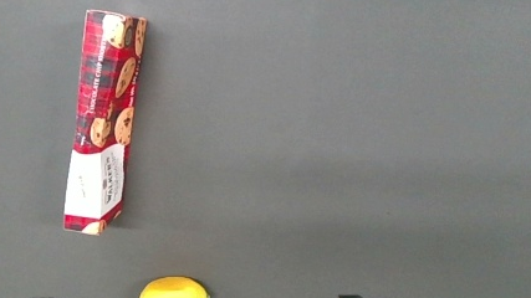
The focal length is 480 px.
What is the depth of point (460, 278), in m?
0.612
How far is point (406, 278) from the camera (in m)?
0.612
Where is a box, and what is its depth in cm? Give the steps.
Position in the image: (113, 41)
Opposite edges: (87, 233), (117, 14)
Apparent size = √((117 - 87)² + (233 - 14)²) = 221 px
Real size ≈ 22.7 cm
Distance = focal length × real size / apparent size = 480 × 22.7 / 221 = 49.3 cm
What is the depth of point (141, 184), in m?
0.580
